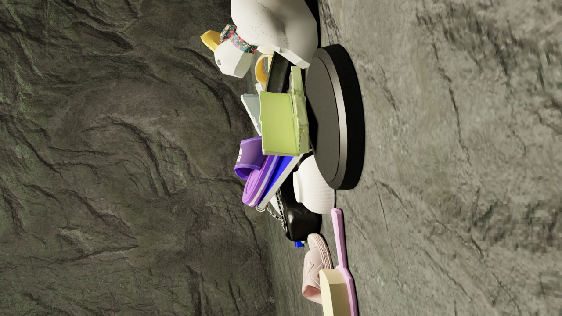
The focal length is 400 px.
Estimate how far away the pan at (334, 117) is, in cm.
69.3
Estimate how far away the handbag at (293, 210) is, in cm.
94.0
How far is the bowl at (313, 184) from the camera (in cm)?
76.8
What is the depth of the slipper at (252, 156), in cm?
90.2
